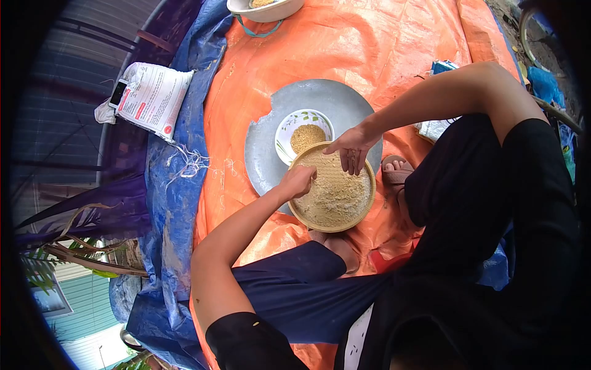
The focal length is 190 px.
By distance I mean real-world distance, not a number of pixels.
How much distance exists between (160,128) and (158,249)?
0.709m

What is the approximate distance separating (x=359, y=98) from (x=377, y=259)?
53.5 centimetres

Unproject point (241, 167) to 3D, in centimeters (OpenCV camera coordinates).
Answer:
(-24.3, -4.3, 73.2)

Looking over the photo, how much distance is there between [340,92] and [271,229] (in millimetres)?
542

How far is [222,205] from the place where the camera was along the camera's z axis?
2.682ft

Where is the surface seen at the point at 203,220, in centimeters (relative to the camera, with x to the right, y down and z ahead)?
(-46.8, 19.9, 79.6)

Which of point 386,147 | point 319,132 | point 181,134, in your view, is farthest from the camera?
point 181,134

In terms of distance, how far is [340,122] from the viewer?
0.649m

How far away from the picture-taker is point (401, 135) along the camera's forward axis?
56.5cm

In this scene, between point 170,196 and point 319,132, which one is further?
point 170,196

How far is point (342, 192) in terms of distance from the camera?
564 millimetres

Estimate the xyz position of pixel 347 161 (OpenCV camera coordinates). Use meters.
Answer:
(0.110, -0.043, 0.454)

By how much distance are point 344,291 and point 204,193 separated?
0.781 meters

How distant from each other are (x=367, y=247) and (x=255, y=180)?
0.470 metres

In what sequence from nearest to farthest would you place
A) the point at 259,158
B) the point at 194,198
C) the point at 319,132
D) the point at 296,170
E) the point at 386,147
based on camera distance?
1. the point at 296,170
2. the point at 386,147
3. the point at 319,132
4. the point at 259,158
5. the point at 194,198

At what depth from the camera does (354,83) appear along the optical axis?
2.021 ft

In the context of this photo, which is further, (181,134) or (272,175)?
(181,134)

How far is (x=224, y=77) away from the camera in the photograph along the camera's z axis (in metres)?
0.799

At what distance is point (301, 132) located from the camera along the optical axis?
0.663 metres

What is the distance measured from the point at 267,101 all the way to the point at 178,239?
29.07 inches

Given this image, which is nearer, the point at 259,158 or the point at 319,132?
the point at 319,132

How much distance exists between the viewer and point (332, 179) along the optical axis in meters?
0.569

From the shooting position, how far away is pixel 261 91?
0.714 m
